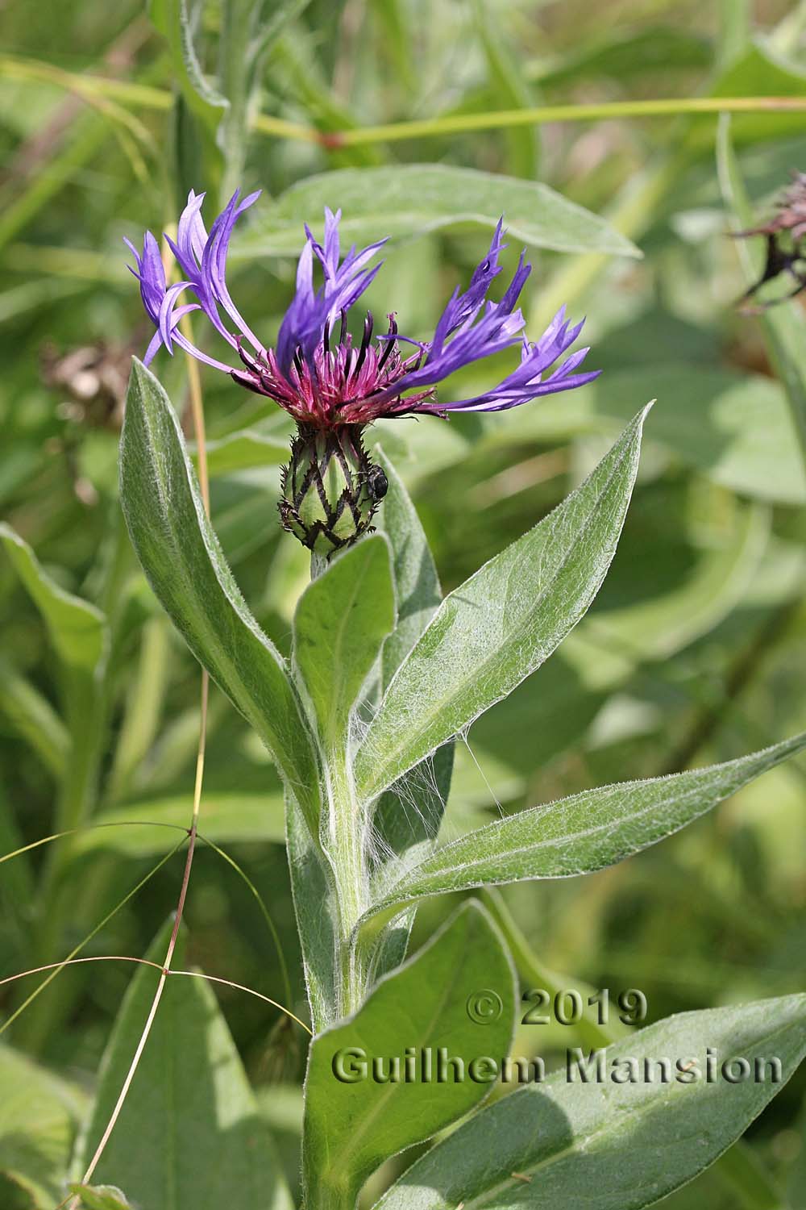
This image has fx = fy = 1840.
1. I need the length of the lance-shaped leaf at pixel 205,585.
about 6.2 cm
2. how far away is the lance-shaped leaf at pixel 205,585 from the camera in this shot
about 22.3 cm
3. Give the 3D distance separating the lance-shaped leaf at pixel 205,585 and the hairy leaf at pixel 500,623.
about 4.1 cm
